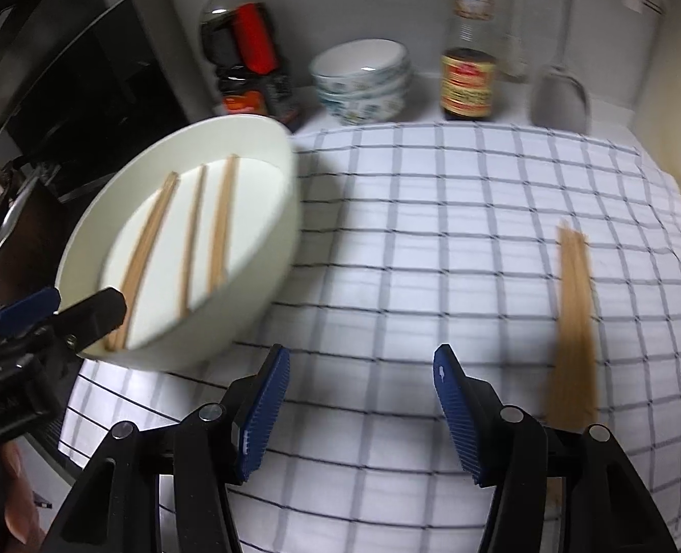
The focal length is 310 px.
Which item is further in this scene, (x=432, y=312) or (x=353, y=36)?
(x=353, y=36)

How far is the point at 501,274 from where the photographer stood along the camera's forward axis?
23.7 cm

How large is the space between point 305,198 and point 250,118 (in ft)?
0.360

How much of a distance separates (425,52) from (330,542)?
543 mm

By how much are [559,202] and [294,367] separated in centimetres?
30.2

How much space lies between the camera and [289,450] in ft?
0.635

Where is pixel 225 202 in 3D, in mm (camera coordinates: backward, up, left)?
(-308, 77, 121)

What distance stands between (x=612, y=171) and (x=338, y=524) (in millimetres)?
458

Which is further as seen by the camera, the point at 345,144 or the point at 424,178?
the point at 345,144

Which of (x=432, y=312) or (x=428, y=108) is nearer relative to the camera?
(x=432, y=312)

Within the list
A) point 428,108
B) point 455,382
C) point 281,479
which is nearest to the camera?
point 455,382

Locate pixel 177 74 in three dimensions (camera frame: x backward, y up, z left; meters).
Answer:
(-0.349, 0.300, 0.248)

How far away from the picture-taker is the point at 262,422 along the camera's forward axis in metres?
0.083

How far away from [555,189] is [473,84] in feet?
0.501

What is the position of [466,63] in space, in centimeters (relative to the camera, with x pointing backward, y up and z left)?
(-27.3, 24.2, -13.7)

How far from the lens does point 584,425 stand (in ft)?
0.511

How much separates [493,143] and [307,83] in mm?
293

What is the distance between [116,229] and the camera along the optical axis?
1.087ft

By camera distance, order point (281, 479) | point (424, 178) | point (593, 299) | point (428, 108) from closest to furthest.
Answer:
1. point (281, 479)
2. point (593, 299)
3. point (424, 178)
4. point (428, 108)

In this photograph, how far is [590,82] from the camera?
0.297m

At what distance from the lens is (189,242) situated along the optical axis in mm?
291

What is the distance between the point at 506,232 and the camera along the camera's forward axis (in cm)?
25.7

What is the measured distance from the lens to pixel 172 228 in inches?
12.21
